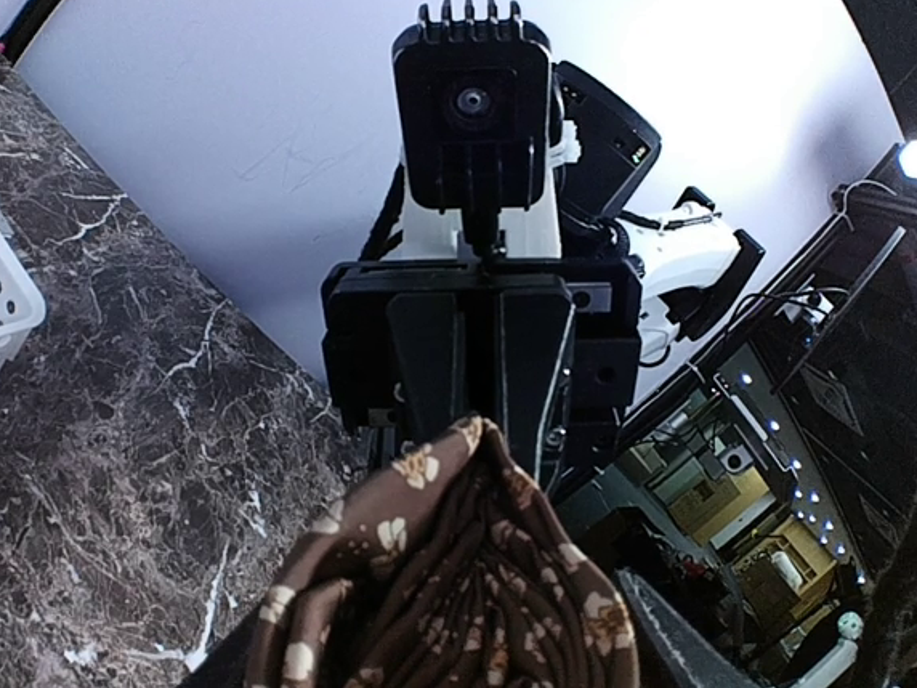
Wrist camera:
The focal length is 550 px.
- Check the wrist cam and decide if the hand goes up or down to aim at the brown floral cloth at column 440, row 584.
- up
